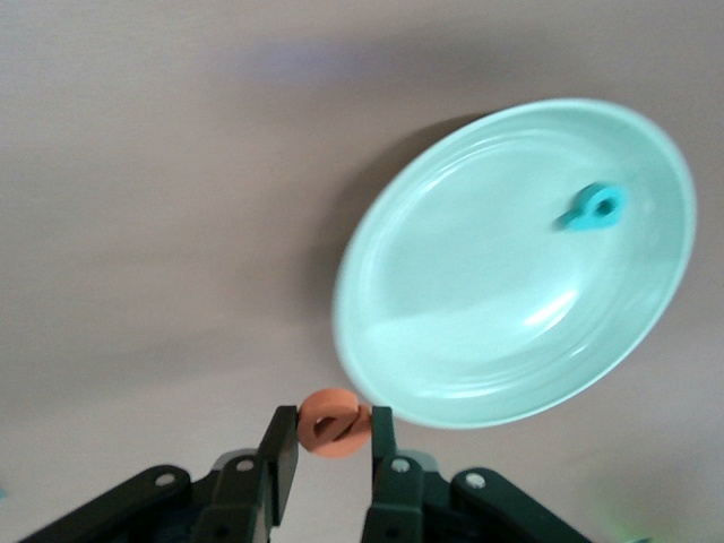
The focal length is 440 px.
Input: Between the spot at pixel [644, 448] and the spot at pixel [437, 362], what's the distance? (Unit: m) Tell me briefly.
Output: Around 0.242 m.
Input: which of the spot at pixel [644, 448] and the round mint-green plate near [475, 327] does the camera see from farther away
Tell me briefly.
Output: That's the spot at pixel [644, 448].
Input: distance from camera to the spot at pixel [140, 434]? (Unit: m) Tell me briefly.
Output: Roughly 0.271 m.
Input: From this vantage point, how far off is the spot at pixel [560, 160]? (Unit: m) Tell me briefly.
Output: About 0.222 m from the camera.
